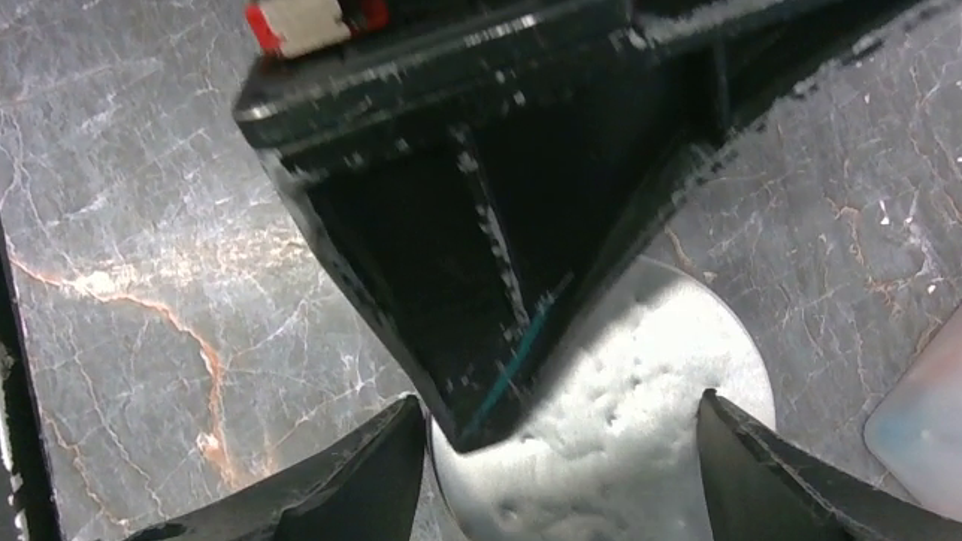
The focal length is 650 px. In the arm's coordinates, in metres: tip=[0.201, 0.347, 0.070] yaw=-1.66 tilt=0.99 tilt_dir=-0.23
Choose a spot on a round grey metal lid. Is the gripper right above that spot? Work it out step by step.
Round grey metal lid: pixel (572, 499)
Where the gripper would land: (522, 405)
Error right in the picture: about 0.002 m
Error up in the picture: about -0.020 m
Picture right, in the arm's axes = (cos(yaw), sin(yaw)) = (cos(-1.66), sin(-1.66)) = (-0.089, -0.996)
Picture up, in the arm's axes = (-sin(yaw), cos(yaw)) = (0.996, -0.089)
Move = error right * picture right + error up * picture up = 0.002 * (-0.089, -0.996) + (-0.020) * (0.996, -0.089) = (-0.020, 0.000) m
Target = tip + move = (0.201, 0.347) + (-0.020, 0.000) = (0.181, 0.347) m
Length of the move = sqrt((-0.020)^2 + 0.000^2) = 0.02000 m
Lined up (within 0.02 m)? 0.02000 >= 0.02, so no
